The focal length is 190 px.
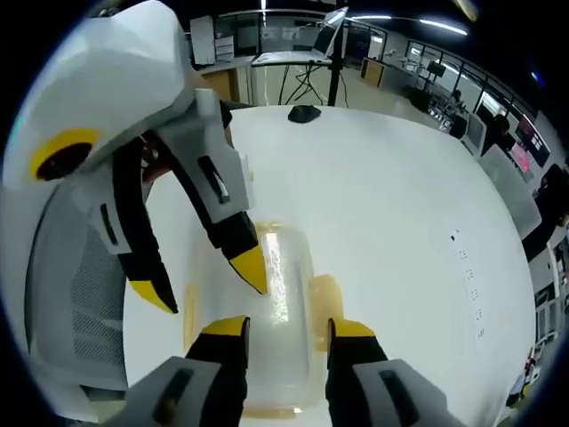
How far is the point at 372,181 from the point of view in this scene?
1.051ft

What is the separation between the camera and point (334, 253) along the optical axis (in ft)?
0.81

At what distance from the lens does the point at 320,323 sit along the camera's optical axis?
7.77 inches

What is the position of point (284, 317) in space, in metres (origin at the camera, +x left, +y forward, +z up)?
(0.002, 0.202, -0.106)

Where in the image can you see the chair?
[89, 302]

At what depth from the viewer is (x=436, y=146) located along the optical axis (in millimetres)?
447

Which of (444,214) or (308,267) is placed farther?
(444,214)

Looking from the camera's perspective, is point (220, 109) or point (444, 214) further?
point (444, 214)

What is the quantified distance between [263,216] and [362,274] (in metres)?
0.16

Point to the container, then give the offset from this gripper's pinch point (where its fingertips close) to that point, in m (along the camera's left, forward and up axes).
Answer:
[283, 294], offset (0.014, 0.089, -0.026)

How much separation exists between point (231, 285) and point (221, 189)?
161 millimetres

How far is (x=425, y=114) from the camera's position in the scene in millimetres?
2594

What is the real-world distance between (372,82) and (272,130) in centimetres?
447.9

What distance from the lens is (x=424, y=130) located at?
0.50 meters

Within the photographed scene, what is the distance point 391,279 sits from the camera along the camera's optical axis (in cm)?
22.4

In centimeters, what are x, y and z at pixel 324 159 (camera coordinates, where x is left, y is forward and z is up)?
(-7.7, 34.7, 13.3)

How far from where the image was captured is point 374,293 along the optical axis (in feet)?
0.71

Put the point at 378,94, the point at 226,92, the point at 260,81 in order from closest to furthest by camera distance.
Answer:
1. the point at 226,92
2. the point at 260,81
3. the point at 378,94

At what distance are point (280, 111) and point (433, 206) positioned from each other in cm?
46.2
